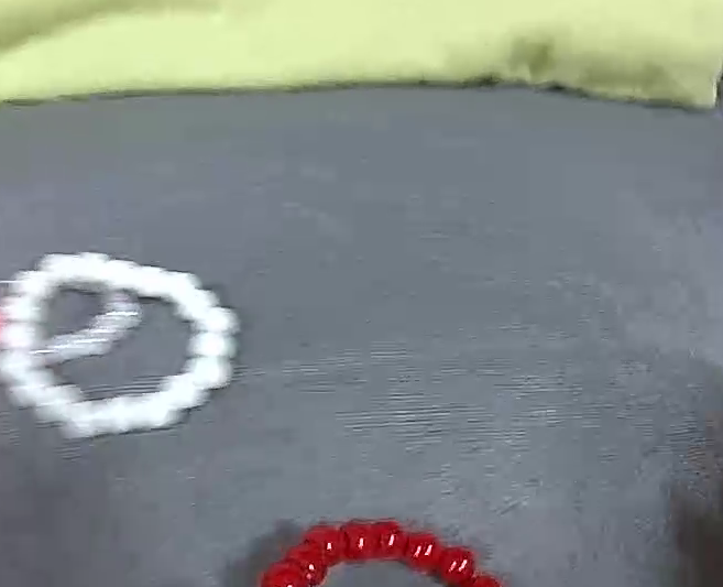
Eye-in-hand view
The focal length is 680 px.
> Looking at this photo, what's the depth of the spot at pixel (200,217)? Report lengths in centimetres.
24.1 cm.
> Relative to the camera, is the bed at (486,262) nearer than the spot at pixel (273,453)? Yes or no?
No.
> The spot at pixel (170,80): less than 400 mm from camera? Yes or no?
Yes.
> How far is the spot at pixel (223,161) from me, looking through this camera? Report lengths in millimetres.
271 mm.
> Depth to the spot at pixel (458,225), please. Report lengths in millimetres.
262 mm.
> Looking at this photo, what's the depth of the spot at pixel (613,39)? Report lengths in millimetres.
374 mm.
